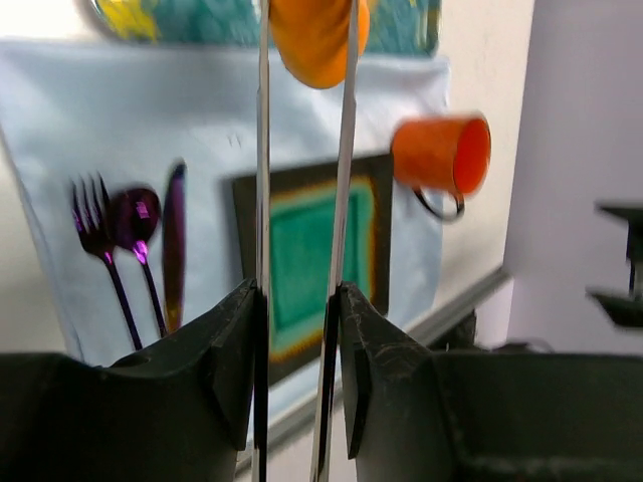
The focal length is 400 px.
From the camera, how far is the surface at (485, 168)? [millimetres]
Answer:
456 mm
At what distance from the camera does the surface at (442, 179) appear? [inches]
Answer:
17 in
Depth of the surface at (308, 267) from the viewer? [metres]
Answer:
0.40 m
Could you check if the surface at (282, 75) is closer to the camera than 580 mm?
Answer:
yes
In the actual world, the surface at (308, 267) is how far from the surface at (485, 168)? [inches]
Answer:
9 in
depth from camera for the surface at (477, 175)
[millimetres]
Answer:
453 mm
